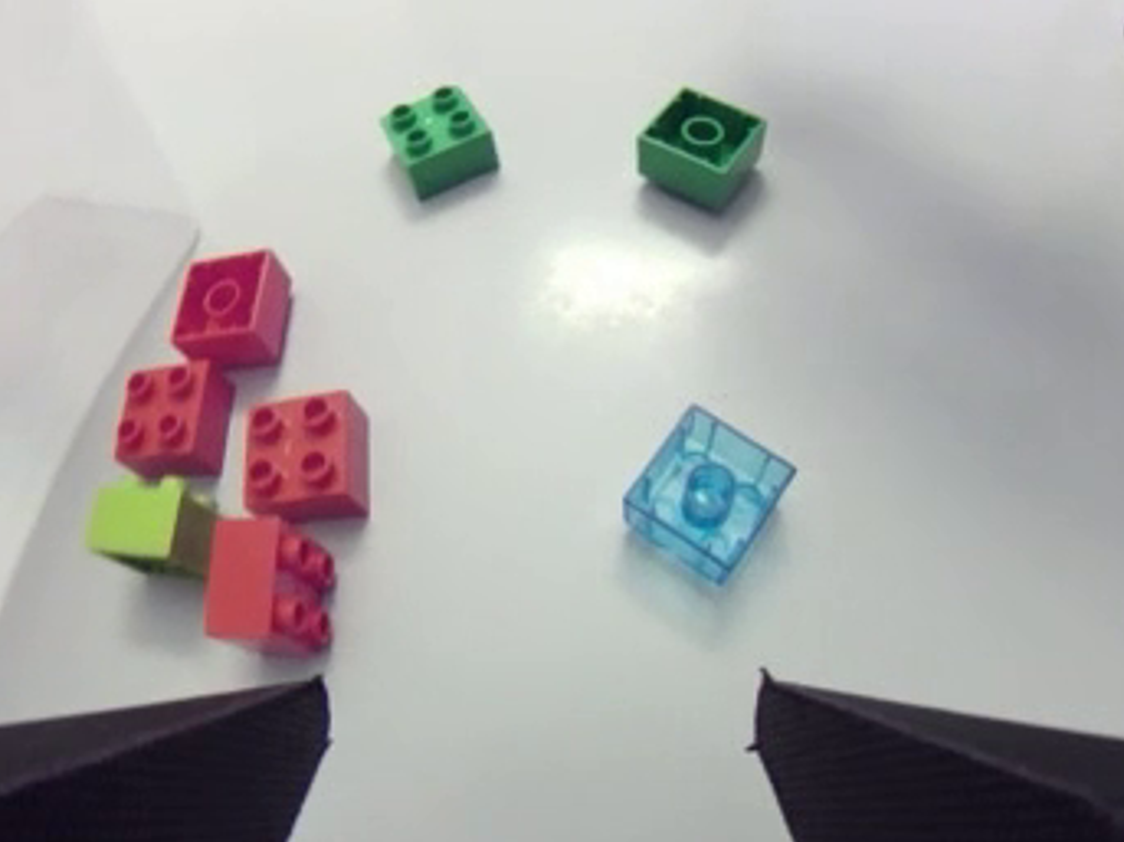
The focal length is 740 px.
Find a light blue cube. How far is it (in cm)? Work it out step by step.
Position in the image: (712, 483)
Edge pixels: (654, 459), (758, 528)
Apparent size = √((758 - 654)² + (528 - 459)²) = 125 px
Real size ≈ 3.2 cm
Depth = focal length · real size / apparent size = 740 · 3.2 / 125 = 18.9 cm
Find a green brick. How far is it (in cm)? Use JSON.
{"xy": [696, 149], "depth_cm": 21.5}
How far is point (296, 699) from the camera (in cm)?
9.5
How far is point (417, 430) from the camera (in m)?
0.215
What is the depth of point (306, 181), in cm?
25.4
